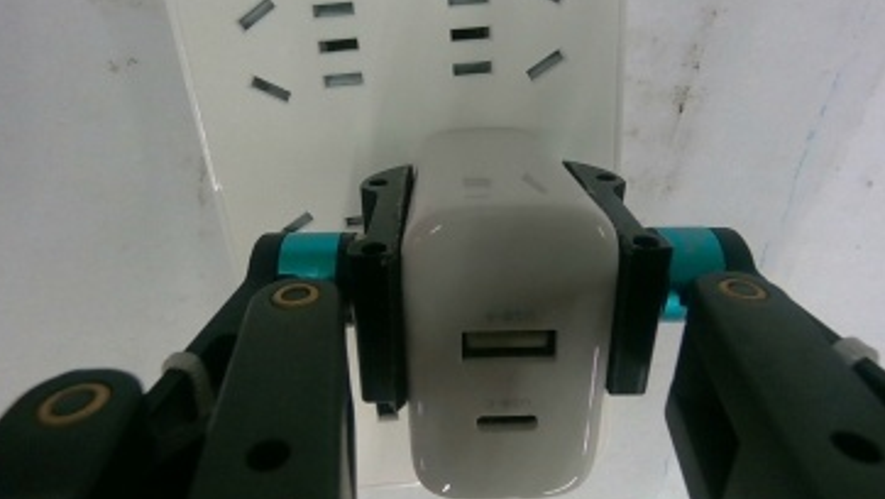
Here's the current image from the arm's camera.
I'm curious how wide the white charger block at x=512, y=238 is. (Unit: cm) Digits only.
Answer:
3.2
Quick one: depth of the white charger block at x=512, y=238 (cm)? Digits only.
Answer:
7.9
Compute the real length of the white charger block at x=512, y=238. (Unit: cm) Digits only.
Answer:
7.0
